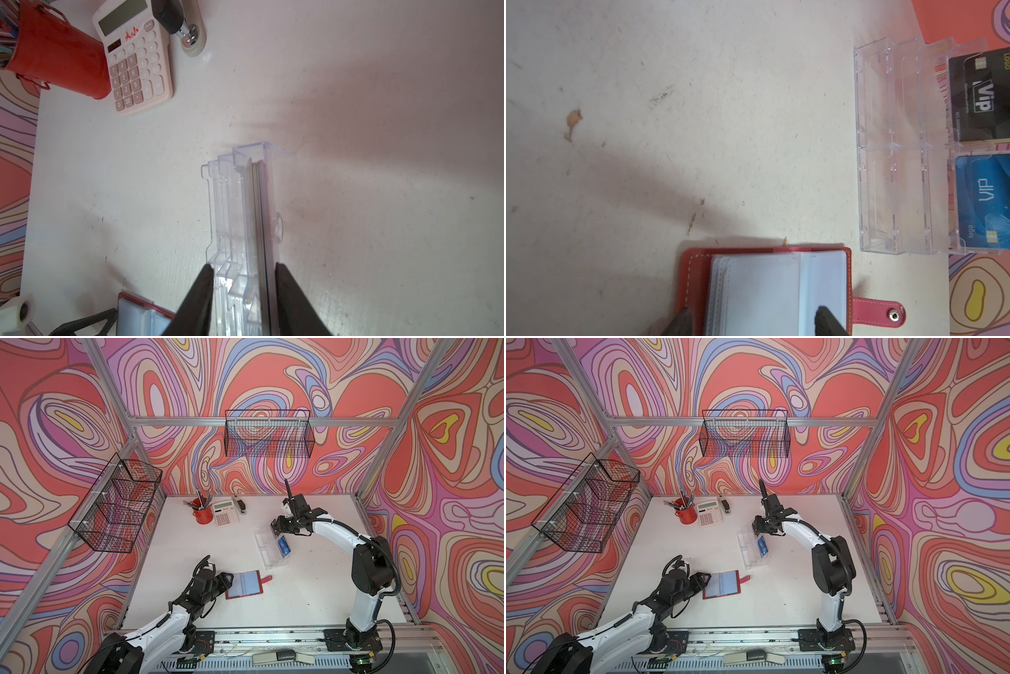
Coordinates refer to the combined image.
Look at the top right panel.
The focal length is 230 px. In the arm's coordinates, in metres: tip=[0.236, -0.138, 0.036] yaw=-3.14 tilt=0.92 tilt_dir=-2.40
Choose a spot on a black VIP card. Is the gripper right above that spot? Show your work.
Black VIP card: pixel (985, 92)
Where the gripper would land: (729, 312)
Gap right in the picture ≈ 0.254 m
Gap up in the picture ≈ 0.155 m
Picture right, in the arm's axes = (cos(yaw), sin(yaw)) = (cos(-3.14), sin(-3.14)) = (-1.000, -0.002)
Picture up, in the arm's axes = (-sin(yaw), cos(yaw)) = (0.002, -1.000)
Move = gap right × picture right + gap up × picture up = 0.254 × (-1.000, -0.002) + 0.155 × (0.002, -1.000) = (-0.254, -0.156) m
New position = tip + move = (0.236, -0.138) + (-0.254, -0.156) = (-0.018, -0.294) m
Length of the move = √((-0.254)² + (-0.156)²) = 0.298 m
Lined up (within 0.02 m)? 0.298 ≥ 0.02, so no
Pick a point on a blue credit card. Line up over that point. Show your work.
Blue credit card: pixel (990, 200)
Where the gripper would land: (729, 312)
Gap right in the picture ≈ 0.258 m
Gap up in the picture ≈ 0.054 m
Picture right, in the arm's axes = (cos(yaw), sin(yaw)) = (cos(-3.14), sin(-3.14)) = (-1.000, -0.002)
Picture up, in the arm's axes = (-sin(yaw), cos(yaw)) = (0.002, -1.000)
Move = gap right × picture right + gap up × picture up = 0.258 × (-1.000, -0.002) + 0.054 × (0.002, -1.000) = (-0.258, -0.055) m
New position = tip + move = (0.236, -0.138) + (-0.258, -0.055) = (-0.022, -0.193) m
Length of the move = √((-0.258)² + (-0.055)²) = 0.264 m
Lined up already (within 0.02 m)? 0.264 ≥ 0.02, so no
